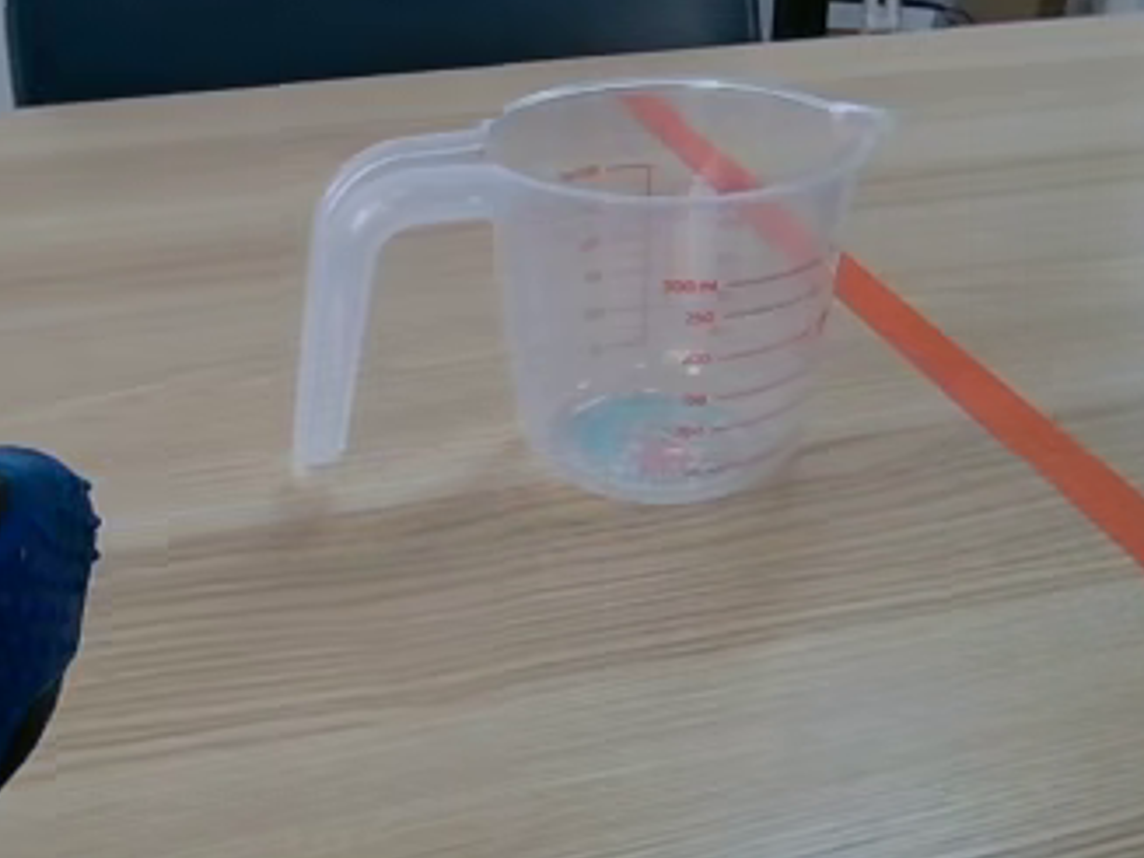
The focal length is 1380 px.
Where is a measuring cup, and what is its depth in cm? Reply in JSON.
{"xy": [662, 211], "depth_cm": 28.7}
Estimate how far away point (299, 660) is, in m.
0.300
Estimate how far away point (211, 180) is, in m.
0.559
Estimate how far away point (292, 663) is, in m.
0.299
